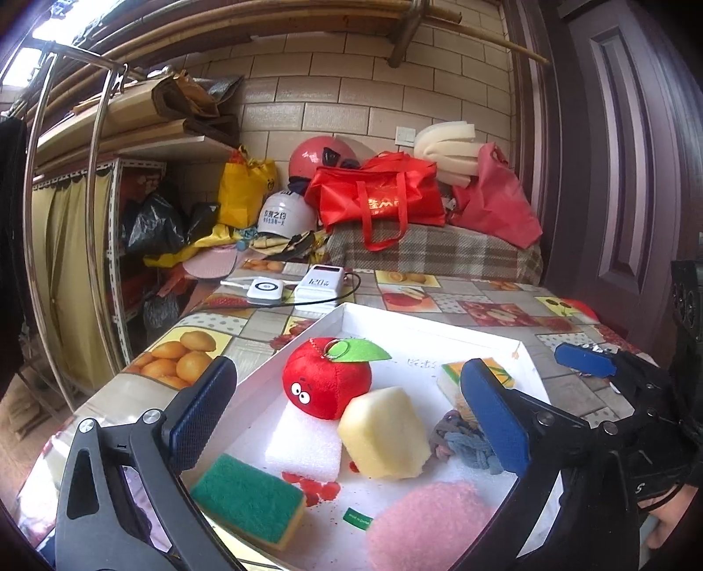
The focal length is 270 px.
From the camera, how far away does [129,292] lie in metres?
0.775

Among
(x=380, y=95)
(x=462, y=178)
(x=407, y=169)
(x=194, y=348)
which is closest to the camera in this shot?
(x=194, y=348)

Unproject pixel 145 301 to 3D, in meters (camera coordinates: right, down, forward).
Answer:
(-0.735, 0.052, 0.780)

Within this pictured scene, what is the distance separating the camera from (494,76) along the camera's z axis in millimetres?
869

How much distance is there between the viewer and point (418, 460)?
0.150 metres

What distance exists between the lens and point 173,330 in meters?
0.301

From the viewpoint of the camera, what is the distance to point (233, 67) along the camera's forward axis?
0.859 m

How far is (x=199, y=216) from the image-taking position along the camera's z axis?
80.6 centimetres

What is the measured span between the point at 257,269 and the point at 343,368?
47.3cm

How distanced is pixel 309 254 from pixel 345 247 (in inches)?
5.00

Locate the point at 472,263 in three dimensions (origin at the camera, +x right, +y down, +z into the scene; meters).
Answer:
(0.391, -0.075, 0.782)

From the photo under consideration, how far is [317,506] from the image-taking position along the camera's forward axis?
0.421 feet

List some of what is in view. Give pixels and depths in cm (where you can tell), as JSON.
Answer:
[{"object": "red plush apple", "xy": [327, 382], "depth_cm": 17.1}, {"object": "white tray", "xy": [431, 327], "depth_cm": 32.6}, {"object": "power bank", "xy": [323, 283], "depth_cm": 44.0}, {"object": "pale foam block", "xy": [385, 433], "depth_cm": 14.9}, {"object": "green-and-yellow sponge", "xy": [248, 499]}, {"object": "pink puff", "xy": [431, 523]}]

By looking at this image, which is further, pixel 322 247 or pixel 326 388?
pixel 322 247

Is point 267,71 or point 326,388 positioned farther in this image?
point 267,71

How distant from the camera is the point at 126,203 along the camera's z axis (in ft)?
2.249

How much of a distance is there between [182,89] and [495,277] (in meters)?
1.145

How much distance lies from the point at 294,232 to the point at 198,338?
62.0cm
